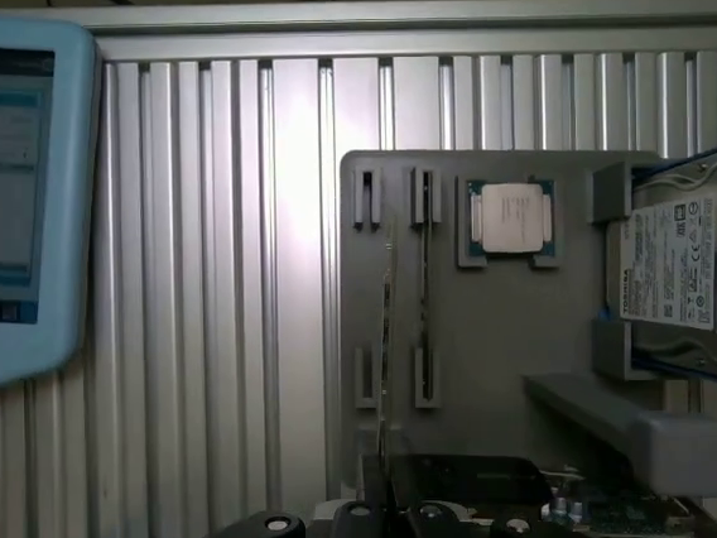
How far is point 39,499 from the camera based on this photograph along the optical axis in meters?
0.32

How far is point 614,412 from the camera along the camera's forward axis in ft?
0.71

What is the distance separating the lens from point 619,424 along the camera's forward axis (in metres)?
0.20

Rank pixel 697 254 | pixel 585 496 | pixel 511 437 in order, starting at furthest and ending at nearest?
pixel 511 437, pixel 585 496, pixel 697 254

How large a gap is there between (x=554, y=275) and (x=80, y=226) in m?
0.29

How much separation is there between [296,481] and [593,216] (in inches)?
10.13

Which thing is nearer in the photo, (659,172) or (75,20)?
(659,172)

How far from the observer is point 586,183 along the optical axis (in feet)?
1.06

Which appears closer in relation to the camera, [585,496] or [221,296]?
[585,496]

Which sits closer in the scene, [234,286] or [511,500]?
[511,500]

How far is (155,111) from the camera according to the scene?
1.068 ft

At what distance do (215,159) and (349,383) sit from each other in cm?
17.0

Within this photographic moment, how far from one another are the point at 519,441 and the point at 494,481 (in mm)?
63

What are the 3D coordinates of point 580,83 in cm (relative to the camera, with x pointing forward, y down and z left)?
(33.3, -12.2, -14.6)

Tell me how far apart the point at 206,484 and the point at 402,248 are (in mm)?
201

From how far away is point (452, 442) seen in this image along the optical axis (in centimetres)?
31.5

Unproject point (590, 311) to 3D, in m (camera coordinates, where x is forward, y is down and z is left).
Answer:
(0.320, 0.027, -0.148)

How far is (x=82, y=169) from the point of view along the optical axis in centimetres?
29.3

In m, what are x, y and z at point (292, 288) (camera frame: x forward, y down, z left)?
(0.324, 0.013, 0.043)

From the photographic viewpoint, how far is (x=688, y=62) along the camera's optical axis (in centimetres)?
34.0

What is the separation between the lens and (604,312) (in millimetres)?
318

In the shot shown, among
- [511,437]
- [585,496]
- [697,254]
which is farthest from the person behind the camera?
[511,437]

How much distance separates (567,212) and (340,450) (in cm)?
21.2
